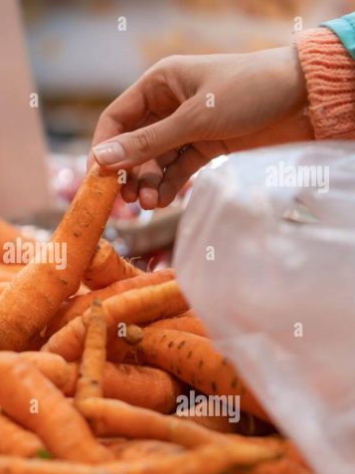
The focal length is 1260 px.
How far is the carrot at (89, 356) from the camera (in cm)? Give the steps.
Opposite edges: (97, 301), (87, 398)
Real size ≈ 5.6 cm
Size in the image = √((97 - 87)² + (398 - 301)²) = 98 px
Depth = focal length × real size / size in the image = 1260 × 5.6 / 98 = 72.0 cm
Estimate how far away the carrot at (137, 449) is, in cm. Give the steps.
Opposite edges: (109, 448), (183, 449)
Real size ≈ 3.9 cm
Size in the image = √((183 - 109)² + (449 - 448)²) = 74 px
Depth = focal length × real size / size in the image = 1260 × 3.9 / 74 = 66.4 cm
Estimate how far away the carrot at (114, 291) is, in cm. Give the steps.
Opposite edges: (50, 325), (171, 269)
Real size ≈ 8.4 cm
Size in the image = √((171 - 50)² + (325 - 269)²) = 133 px
Depth = focal length × real size / size in the image = 1260 × 8.4 / 133 = 79.6 cm
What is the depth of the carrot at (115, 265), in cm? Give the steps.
Opposite edges: (101, 238), (140, 273)
Real size ≈ 3.4 cm
Size in the image = √((140 - 101)² + (273 - 238)²) = 52 px
Depth = focal length × real size / size in the image = 1260 × 3.4 / 52 = 82.4 cm
